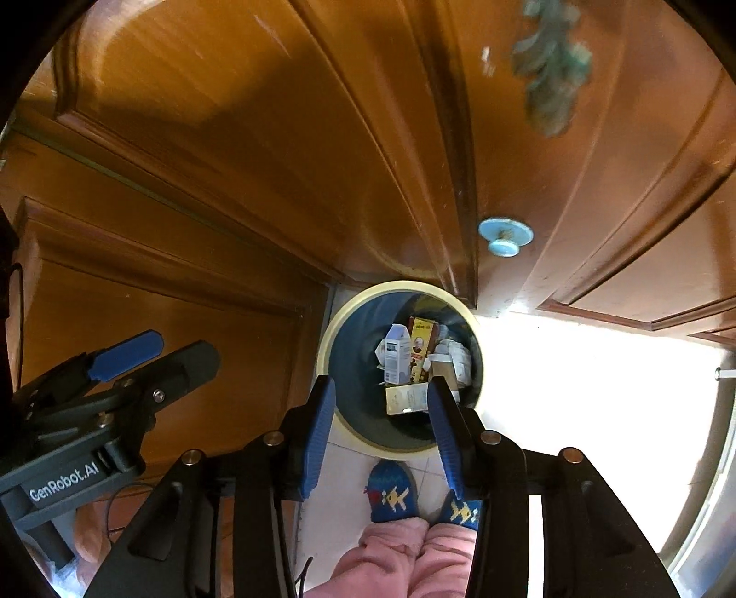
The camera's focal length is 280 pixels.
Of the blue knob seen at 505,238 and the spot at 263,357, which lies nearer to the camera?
Of the spot at 263,357 and the blue knob seen at 505,238, the one nearer the lens is the blue knob seen at 505,238.
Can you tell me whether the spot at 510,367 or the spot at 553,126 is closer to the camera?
Between the spot at 510,367 and the spot at 553,126, the lens is nearest to the spot at 553,126.
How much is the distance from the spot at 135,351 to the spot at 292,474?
The actual distance between the spot at 135,351 and the spot at 292,474 is close to 6.7 cm.
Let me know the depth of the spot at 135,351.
The camera sees the spot at 135,351 at a depth of 7.0 cm.
